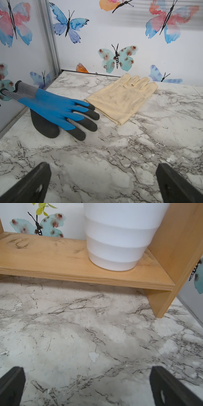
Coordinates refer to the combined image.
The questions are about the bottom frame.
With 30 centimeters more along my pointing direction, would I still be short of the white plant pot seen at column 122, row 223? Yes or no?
No.
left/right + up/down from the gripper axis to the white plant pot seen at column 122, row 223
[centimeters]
Right: 5 centimeters, up: 9 centimeters.
